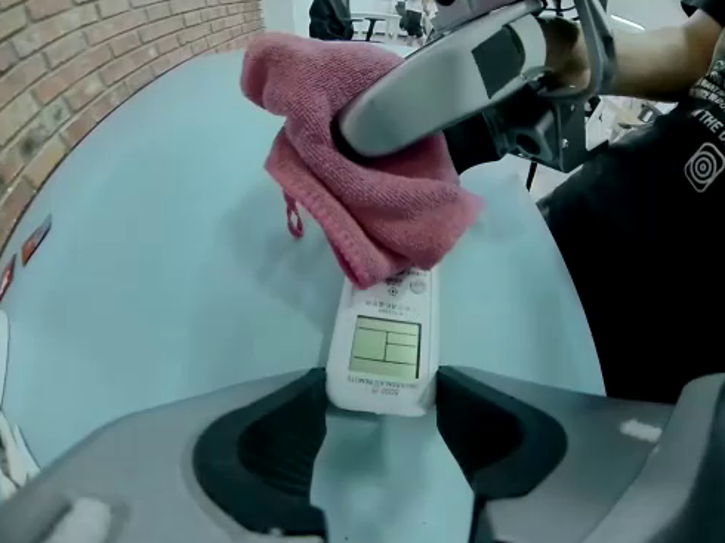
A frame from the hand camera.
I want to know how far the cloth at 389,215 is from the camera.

Maybe 0.104 m.

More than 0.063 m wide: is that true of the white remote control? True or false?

False

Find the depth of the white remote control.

About 0.075 m from the camera.

